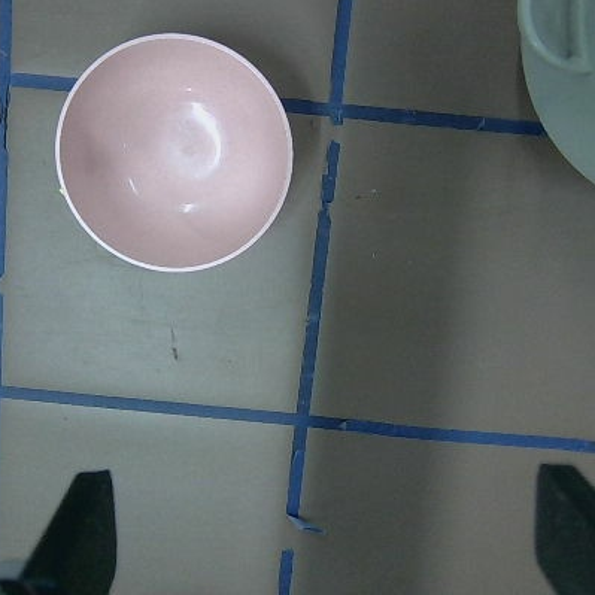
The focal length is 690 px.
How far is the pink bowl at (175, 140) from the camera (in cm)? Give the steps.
Real size ~ 15.2 cm
Opposite edges: (173, 35), (173, 270)
Size in the image = 270 - 35 = 235 px
Distance = focal length * real size / size in the image = 690 * 15.2 / 235 = 44.6 cm
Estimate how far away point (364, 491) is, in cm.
54.4
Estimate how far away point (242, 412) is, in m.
0.534
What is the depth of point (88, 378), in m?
0.532
